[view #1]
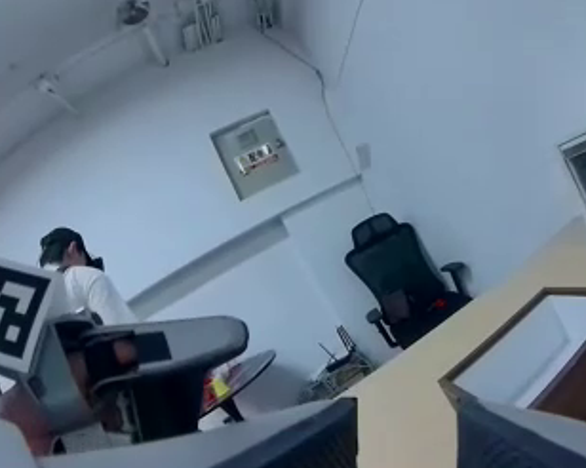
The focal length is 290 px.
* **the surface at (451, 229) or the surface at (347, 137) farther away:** the surface at (347, 137)
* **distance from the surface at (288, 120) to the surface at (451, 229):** 1.45 meters
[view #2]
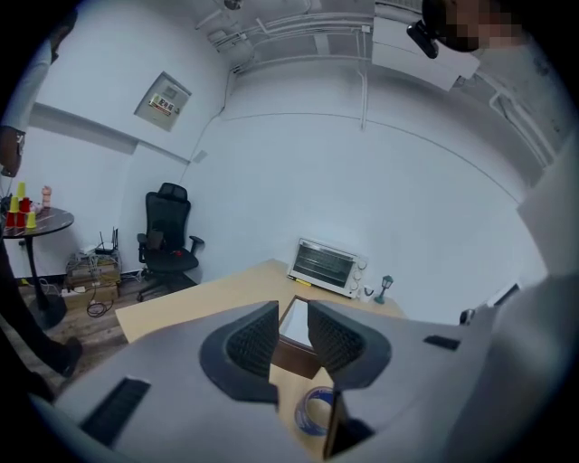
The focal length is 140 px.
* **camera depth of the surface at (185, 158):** 1.29 meters
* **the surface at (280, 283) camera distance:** 0.70 meters
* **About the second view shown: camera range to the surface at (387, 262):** 0.84 meters
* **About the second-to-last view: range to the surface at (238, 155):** 2.17 meters
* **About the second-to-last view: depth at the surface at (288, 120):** 2.18 meters
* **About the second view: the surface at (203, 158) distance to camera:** 1.42 meters
